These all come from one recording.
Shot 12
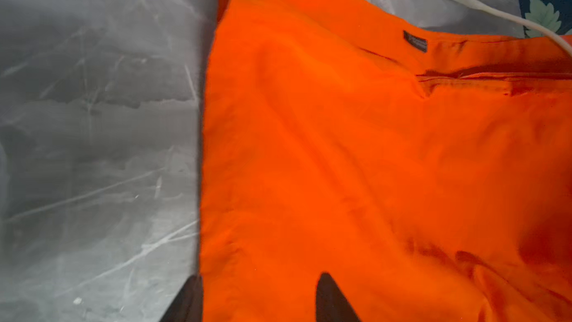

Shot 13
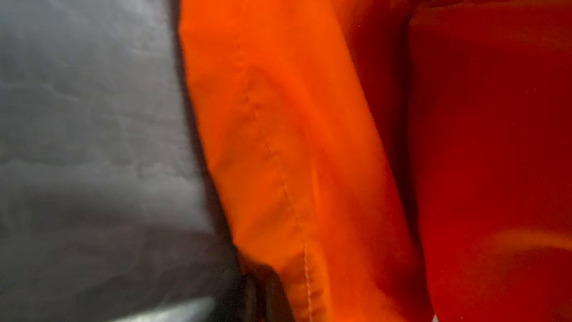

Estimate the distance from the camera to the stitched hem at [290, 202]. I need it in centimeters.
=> About 8.5 cm.
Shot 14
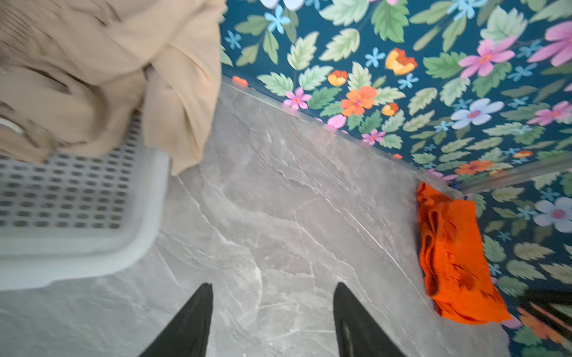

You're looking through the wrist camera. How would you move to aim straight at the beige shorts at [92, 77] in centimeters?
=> Left 20.9 cm, up 8.5 cm.
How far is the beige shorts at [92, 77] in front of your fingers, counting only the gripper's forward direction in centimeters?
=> About 19.9 cm.
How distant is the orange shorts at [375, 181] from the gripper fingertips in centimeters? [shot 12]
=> About 17.2 cm.
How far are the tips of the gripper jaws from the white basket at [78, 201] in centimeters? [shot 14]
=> About 27.1 cm.
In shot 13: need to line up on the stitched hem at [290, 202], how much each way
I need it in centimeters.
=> Right 1.0 cm, up 3.1 cm.
